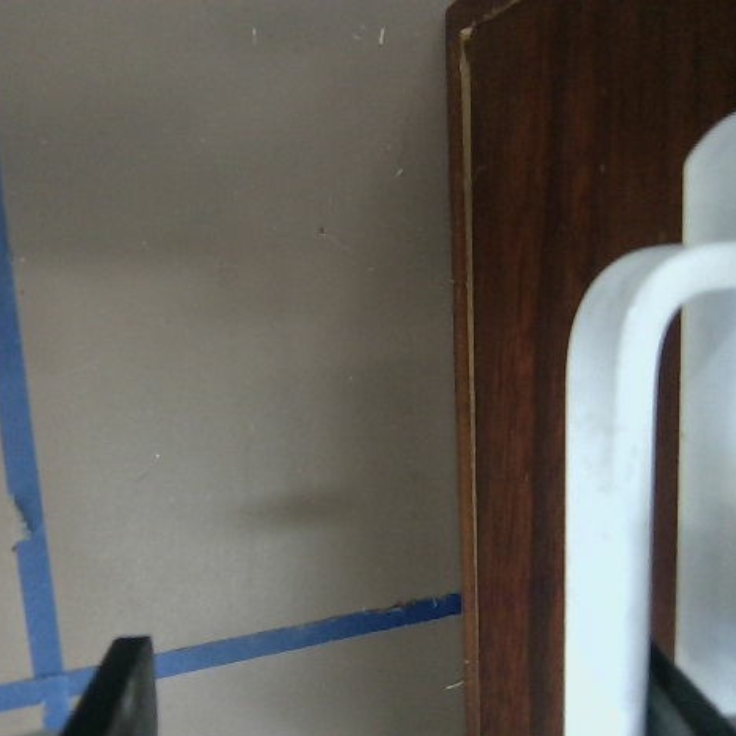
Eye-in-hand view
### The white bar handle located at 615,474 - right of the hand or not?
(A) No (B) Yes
(B)

